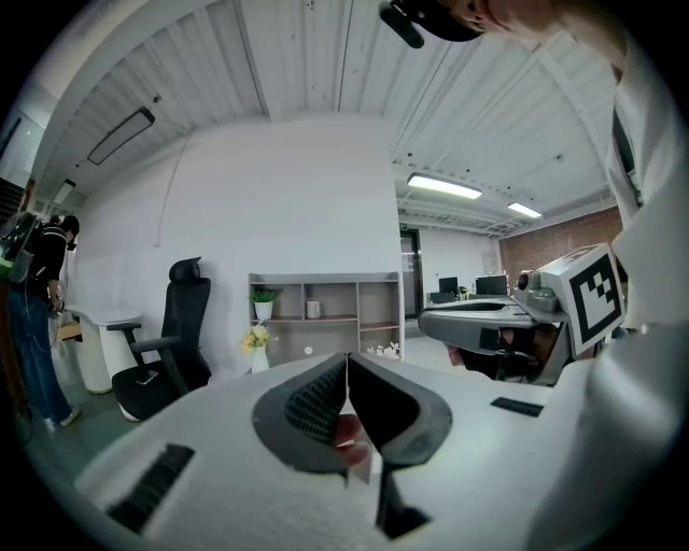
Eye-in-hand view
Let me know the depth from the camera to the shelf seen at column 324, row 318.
915 millimetres
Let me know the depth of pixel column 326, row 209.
1047 millimetres
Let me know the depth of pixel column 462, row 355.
139 millimetres
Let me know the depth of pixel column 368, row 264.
1051 millimetres
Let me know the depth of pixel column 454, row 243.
4041 millimetres
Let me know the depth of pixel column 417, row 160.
1865 millimetres
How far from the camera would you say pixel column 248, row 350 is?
633 millimetres
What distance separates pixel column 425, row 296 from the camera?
3804 millimetres
